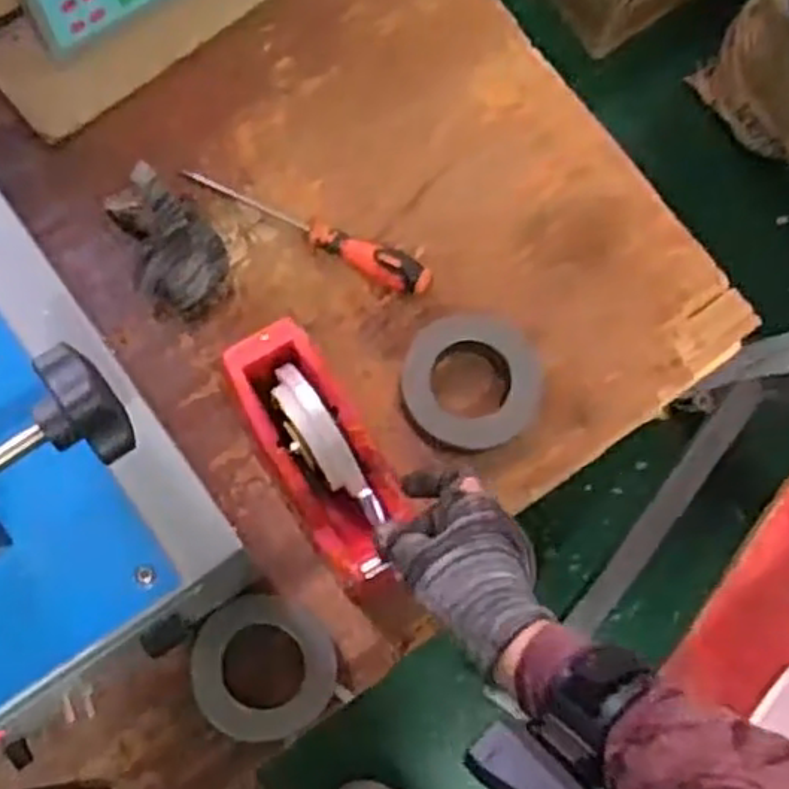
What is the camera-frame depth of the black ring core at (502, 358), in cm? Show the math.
Edge pixels: (398, 386), (543, 386)
Physical size parallel to the image plane ≈ 11.3 cm
Size in the image = 543 − 398 = 145 px
Focal length ≈ 900 px
Distance from the camera = focal length × physical size ÷ size in the image = 900 × 11.3 ÷ 145 = 70.1 cm
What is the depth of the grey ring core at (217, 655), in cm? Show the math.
Edge pixels: (264, 593), (264, 745)
Physical size parallel to the image plane ≈ 11.3 cm
Size in the image = 745 − 593 = 152 px
Distance from the camera = focal length × physical size ÷ size in the image = 900 × 11.3 ÷ 152 = 66.9 cm
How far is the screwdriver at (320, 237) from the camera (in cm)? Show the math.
Edge pixels: (181, 174), (429, 271)
Physical size parallel to the image plane ≈ 21.6 cm
Size in the image = √((429 − 181)² + (271 − 174)²) = 266 px
Distance from the camera = focal length × physical size ÷ size in the image = 900 × 21.6 ÷ 266 = 73.1 cm
